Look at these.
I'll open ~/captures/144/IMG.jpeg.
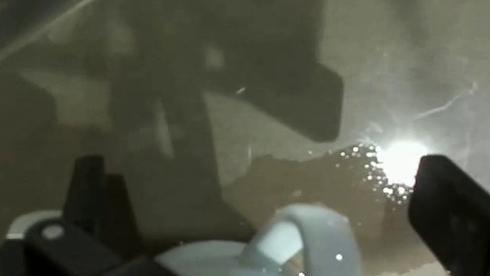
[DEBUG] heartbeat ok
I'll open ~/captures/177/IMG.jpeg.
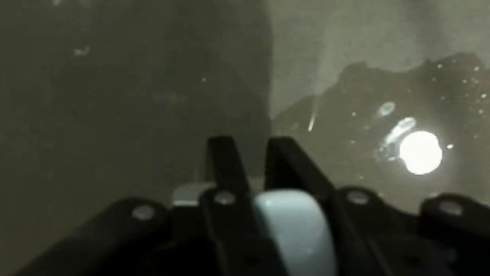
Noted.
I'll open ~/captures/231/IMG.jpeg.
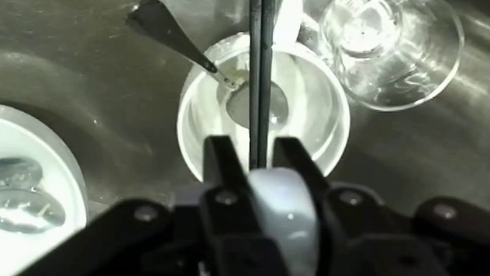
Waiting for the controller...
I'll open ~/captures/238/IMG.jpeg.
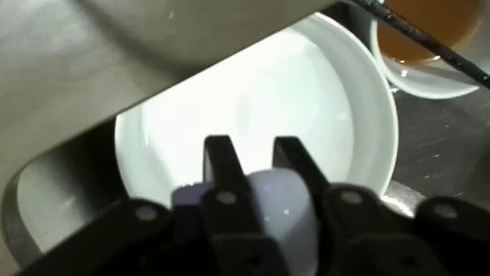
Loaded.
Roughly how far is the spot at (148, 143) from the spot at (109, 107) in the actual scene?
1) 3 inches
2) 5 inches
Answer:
2
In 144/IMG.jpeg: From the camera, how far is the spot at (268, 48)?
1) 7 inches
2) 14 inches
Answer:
1
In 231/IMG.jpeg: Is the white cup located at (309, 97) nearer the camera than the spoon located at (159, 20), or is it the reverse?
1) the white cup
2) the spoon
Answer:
2
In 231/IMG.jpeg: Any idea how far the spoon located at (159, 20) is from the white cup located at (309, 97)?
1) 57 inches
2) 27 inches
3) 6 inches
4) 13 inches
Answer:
3
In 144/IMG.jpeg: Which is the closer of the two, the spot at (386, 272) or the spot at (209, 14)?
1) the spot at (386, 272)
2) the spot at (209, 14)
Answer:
2
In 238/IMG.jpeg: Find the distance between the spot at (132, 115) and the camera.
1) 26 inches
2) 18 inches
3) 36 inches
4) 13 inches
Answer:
4
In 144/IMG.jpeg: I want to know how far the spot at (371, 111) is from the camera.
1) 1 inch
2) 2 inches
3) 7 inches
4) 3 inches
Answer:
3
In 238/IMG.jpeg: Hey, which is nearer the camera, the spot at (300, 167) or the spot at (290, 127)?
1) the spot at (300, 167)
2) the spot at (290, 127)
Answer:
1
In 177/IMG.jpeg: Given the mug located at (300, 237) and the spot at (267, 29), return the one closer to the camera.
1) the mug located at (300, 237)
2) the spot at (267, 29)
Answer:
1
